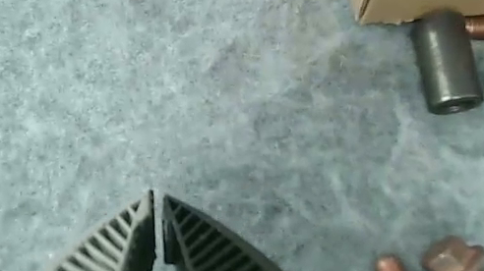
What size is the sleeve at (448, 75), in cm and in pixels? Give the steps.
Actual size ≈ 3.6 cm
Opposite edges: (434, 11), (457, 112)
Size in pixels = √((457 − 434)² + (112 − 11)²) = 104 px
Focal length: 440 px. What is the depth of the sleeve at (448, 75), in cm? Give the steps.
Depth = focal length × actual size ÷ size in pixels = 440 × 3.6 ÷ 104 = 15.2 cm
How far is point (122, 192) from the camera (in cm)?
16.2
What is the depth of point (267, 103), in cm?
16.5
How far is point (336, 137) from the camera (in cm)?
15.8
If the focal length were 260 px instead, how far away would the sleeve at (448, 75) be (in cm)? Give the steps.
Depth = focal length × actual size ÷ size in pixels = 260 × 3.6 ÷ 104 = 9.0 cm
